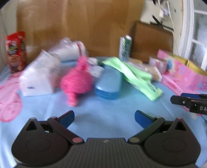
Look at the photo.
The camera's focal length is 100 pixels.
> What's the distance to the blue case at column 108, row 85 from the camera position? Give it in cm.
19.1 cm.
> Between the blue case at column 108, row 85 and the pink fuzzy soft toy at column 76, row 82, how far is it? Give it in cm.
6.4 cm.
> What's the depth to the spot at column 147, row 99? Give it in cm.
21.3 cm.
